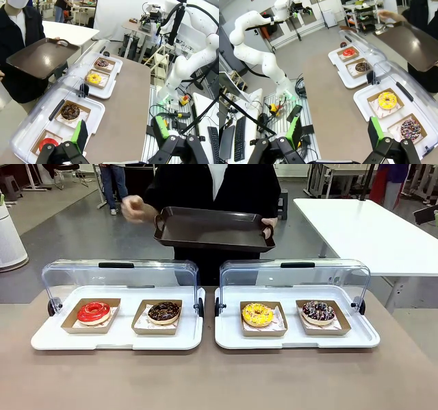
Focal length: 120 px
Operator: Say the depth of the chocolate donut located at (70, 110).
Robot: 22.9 inches.
Operator: distance camera the spot at (176, 44)
Robot: 82.3 inches.
Operator: Does the spot at (86, 111) fall at a range of less than 52 inches from the camera? True or false?
Robot: True.
Operator: How much distance separates the camera from the spot at (82, 92)?
Robot: 25.1 inches.
Operator: Give me the depth of the spot at (110, 132).
Robot: 22.5 inches.
Operator: How far does the camera sit from the spot at (178, 72)?
Robot: 31.3 inches.
